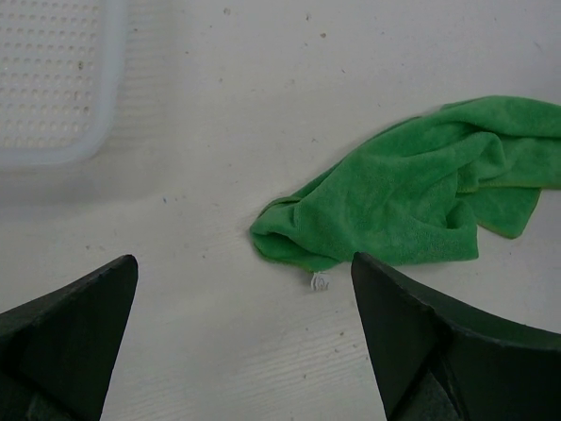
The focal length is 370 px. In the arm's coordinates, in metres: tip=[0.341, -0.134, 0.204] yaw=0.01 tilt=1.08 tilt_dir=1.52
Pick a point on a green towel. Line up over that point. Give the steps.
Green towel: pixel (406, 199)
Where the gripper would land: (228, 274)
Error right in the image ≈ 0.162 m
Error up in the image ≈ 0.067 m
Image right, in the arm's axes = (cos(yaw), sin(yaw)) = (cos(0.01), sin(0.01)) = (1.000, 0.010)
Image up, in the arm's axes = (-sin(yaw), cos(yaw)) = (-0.010, 1.000)
Move = error right * image right + error up * image up = 0.162 * (1.000, 0.010) + 0.067 * (-0.010, 1.000) = (0.161, 0.069) m
Target = tip + move = (0.341, -0.134) + (0.161, 0.069) = (0.502, -0.065) m
Distance to move = sqrt(0.161^2 + 0.069^2) = 0.175 m
Lined up to begin with (within 0.02 m)? 0.175 >= 0.02, so no
